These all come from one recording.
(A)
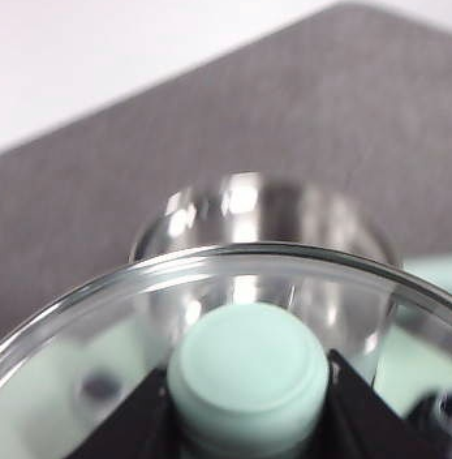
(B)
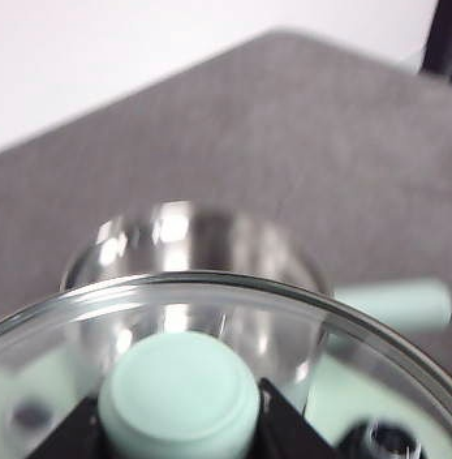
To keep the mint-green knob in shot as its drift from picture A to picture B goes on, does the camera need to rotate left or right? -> left
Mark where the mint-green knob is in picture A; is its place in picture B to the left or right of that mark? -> left
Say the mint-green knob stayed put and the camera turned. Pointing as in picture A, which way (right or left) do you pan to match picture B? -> right
